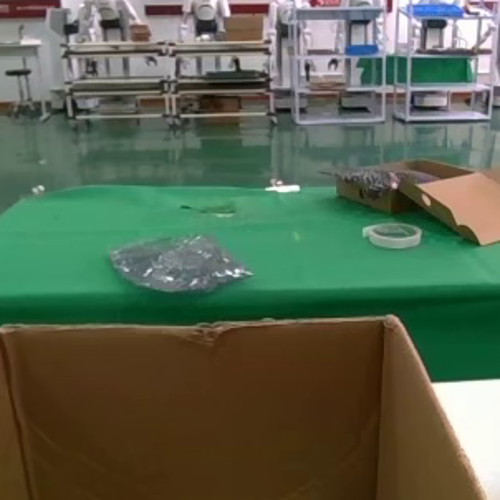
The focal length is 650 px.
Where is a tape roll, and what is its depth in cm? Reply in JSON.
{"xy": [393, 235], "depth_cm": 109.3}
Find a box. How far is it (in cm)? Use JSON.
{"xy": [201, 426], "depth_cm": 40.9}
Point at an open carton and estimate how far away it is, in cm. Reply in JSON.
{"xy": [480, 201], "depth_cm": 117.6}
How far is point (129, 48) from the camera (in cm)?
658.0
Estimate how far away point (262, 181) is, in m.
4.599
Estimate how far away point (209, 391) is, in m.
0.400
